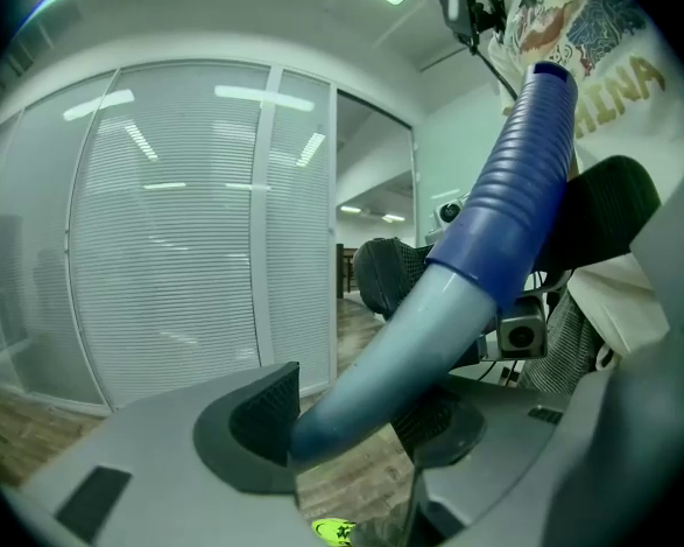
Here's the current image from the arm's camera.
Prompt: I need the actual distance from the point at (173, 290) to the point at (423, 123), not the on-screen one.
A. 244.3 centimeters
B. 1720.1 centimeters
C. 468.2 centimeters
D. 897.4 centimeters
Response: A

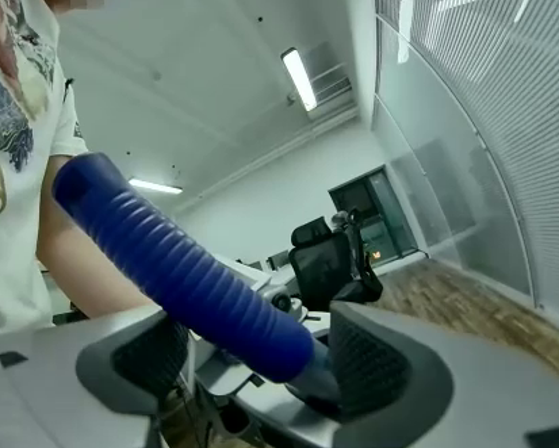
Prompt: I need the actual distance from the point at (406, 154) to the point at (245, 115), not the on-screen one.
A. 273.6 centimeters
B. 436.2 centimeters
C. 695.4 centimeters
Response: A

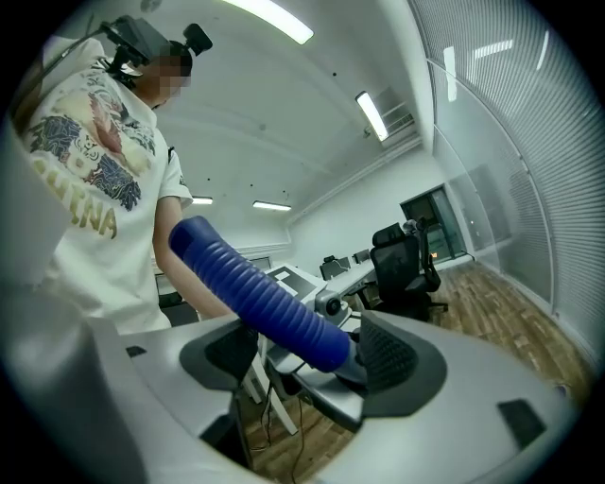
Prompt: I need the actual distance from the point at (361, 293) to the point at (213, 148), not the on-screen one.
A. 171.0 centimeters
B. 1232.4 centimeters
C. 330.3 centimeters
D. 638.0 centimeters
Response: C

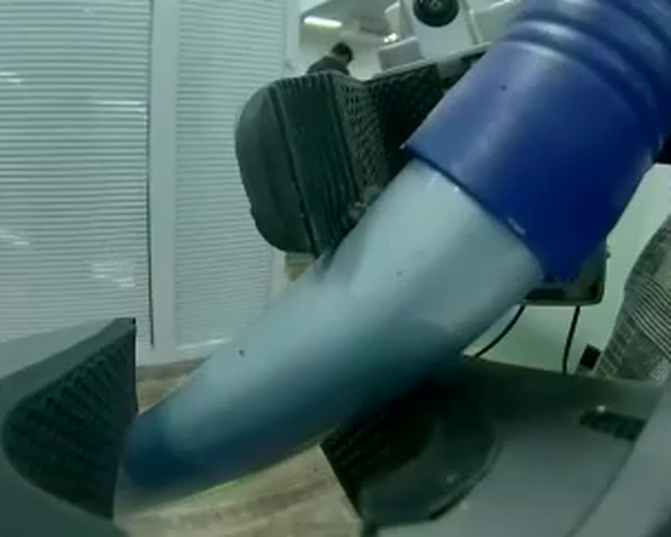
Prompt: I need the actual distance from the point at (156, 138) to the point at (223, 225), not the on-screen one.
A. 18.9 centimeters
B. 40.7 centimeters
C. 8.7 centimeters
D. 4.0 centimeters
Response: B

